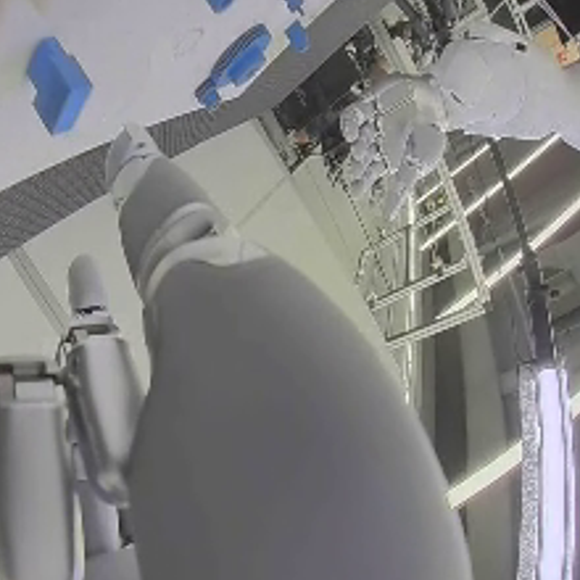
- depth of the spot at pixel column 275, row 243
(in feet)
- The camera's distance to the spot at pixel column 275, row 243 comes out to 4.9 ft.
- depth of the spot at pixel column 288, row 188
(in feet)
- The camera's distance to the spot at pixel column 288, row 188 comes out to 5.1 ft.
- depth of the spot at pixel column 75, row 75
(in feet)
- The camera's distance to the spot at pixel column 75, row 75 comes out to 0.4 ft.
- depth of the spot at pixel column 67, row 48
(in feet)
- The camera's distance to the spot at pixel column 67, row 48 comes out to 0.4 ft.
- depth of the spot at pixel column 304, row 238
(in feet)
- The camera's distance to the spot at pixel column 304, row 238 comes out to 5.0 ft.
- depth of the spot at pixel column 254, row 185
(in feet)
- The camera's distance to the spot at pixel column 254, row 185 comes out to 4.7 ft.
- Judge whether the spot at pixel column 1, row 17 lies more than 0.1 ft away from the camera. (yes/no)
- Yes.
